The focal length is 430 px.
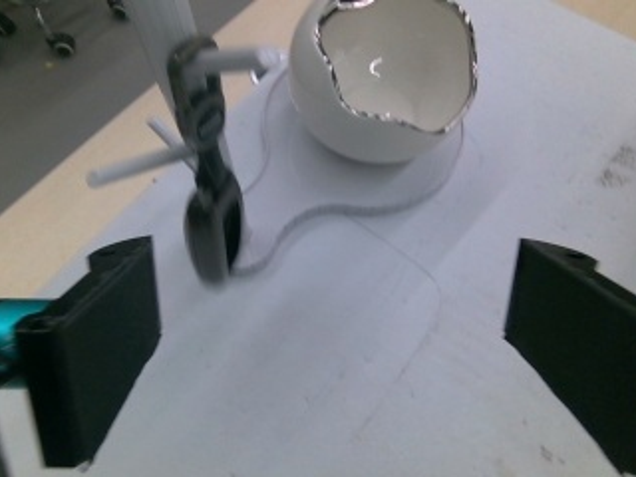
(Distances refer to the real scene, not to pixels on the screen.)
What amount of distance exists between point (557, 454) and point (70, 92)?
4.309ft

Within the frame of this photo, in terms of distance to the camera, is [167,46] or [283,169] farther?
[283,169]

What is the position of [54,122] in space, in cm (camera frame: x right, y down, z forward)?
(-70.4, -31.1, 110.4)

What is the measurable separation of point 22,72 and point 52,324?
143.4 cm

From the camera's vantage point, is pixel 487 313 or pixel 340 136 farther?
pixel 487 313

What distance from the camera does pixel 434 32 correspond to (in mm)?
321

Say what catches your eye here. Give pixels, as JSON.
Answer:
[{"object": "dark strap", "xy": [209, 175]}]

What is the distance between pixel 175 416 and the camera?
278 mm

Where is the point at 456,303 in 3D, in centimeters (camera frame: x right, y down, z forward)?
(9.9, 4.7, 31.9)

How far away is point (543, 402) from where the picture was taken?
295mm

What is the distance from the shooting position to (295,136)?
1.148 feet

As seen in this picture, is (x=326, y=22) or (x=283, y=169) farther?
(x=283, y=169)

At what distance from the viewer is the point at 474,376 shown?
299 mm

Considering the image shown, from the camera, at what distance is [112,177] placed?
16.7cm

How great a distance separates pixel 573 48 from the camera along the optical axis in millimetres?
421

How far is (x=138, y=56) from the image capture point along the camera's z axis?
3.940 feet

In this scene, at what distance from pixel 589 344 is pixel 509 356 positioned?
0.820 ft

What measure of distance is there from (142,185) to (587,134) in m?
0.380
